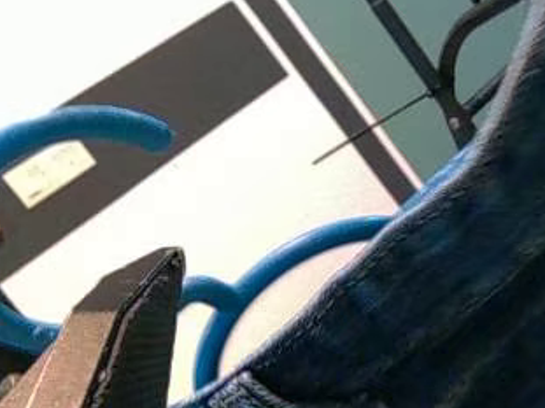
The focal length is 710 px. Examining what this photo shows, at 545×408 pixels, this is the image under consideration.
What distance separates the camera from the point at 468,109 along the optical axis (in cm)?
81.2

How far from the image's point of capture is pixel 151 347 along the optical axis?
0.10 meters

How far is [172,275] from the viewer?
0.347ft

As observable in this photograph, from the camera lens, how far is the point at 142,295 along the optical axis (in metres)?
0.09

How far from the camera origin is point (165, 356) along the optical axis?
0.334 ft

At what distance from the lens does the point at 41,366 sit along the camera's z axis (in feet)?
0.27
